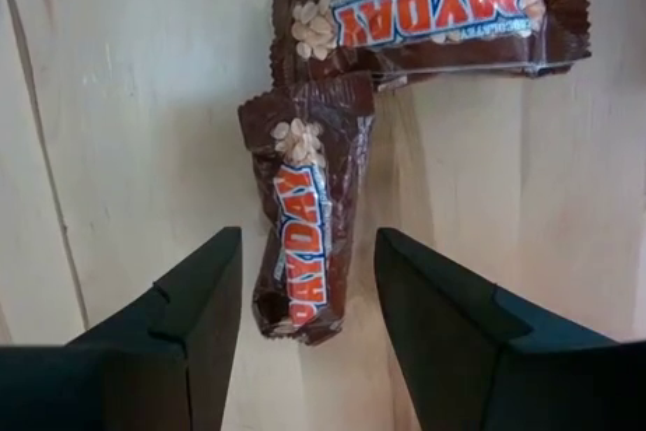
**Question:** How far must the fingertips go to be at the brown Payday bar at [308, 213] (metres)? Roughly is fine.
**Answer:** About 0.03 metres straight-line.

